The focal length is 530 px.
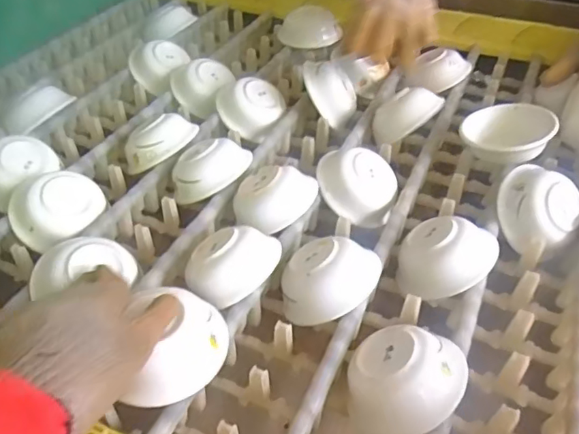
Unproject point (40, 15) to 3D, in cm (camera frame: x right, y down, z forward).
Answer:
(-45.9, -37.2, 98.0)

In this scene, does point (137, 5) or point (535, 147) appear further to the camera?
point (137, 5)

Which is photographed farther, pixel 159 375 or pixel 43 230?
pixel 43 230

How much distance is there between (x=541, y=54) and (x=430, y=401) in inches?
28.40

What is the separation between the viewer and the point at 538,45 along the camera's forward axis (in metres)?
0.909

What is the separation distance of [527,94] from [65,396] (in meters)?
0.772

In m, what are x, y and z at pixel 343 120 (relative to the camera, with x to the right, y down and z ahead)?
(0.081, -0.144, 0.793)

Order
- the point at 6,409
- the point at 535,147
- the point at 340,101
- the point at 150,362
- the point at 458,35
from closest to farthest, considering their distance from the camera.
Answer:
the point at 6,409 < the point at 150,362 < the point at 535,147 < the point at 340,101 < the point at 458,35

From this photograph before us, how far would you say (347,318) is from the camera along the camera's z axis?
0.513 meters

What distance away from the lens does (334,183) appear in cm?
63.5

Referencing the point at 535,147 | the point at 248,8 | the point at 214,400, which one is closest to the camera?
the point at 214,400

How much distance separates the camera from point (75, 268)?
1.712 feet

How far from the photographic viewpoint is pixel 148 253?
618 millimetres

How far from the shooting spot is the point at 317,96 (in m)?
0.767

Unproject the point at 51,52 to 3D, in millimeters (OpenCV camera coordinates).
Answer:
(-447, -309, 999)

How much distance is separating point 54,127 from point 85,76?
191 millimetres

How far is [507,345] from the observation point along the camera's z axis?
0.537m

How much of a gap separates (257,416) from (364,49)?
0.477 meters

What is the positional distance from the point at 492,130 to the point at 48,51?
2.634 feet

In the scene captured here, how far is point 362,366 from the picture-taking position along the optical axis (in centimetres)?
46.4

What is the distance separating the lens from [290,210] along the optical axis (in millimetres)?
610

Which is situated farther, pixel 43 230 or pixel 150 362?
pixel 43 230

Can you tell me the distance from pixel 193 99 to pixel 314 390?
529 mm
